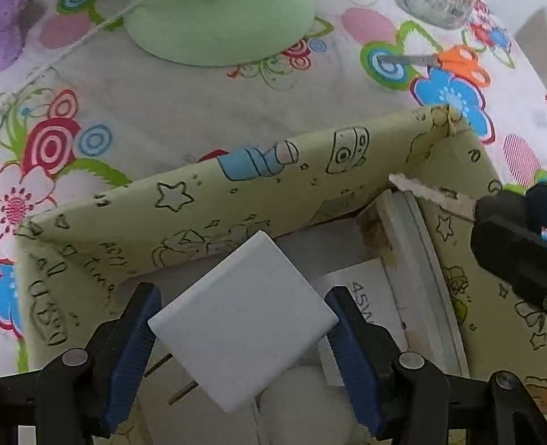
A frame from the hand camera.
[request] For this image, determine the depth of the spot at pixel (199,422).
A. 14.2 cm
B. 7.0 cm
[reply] A. 14.2 cm
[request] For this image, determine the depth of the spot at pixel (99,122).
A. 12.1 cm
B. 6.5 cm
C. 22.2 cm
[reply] C. 22.2 cm
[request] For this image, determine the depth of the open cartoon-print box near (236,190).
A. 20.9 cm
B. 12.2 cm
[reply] B. 12.2 cm
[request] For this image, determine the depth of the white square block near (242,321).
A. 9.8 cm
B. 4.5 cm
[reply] A. 9.8 cm
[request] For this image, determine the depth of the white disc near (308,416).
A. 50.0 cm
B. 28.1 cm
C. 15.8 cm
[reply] C. 15.8 cm
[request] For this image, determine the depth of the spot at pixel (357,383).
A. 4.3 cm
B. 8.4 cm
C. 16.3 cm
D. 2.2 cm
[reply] B. 8.4 cm
